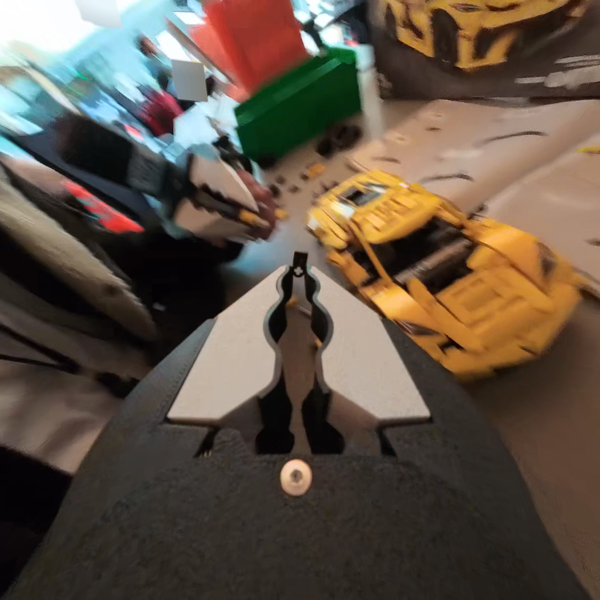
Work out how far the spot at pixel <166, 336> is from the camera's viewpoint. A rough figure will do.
35 centimetres
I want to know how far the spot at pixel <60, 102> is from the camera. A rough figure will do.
411 centimetres
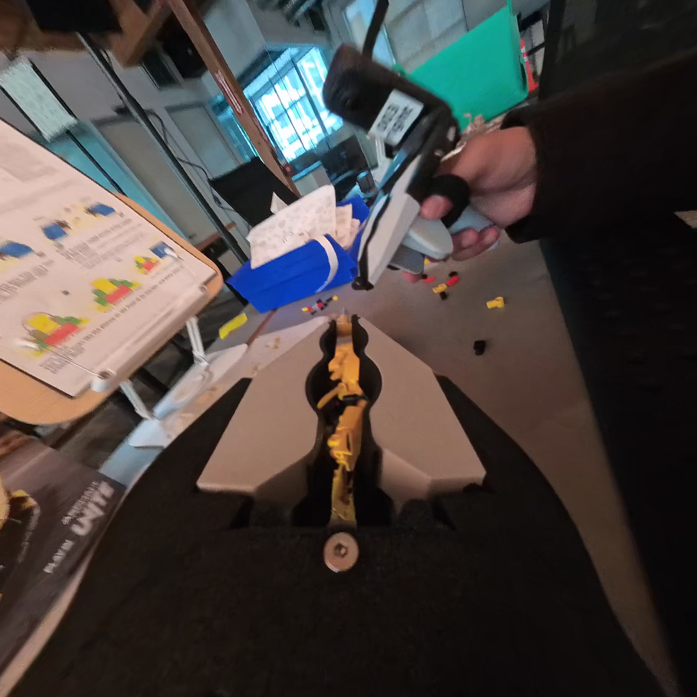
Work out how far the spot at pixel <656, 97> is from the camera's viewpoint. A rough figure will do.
20 centimetres
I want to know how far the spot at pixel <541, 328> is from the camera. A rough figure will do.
26 centimetres
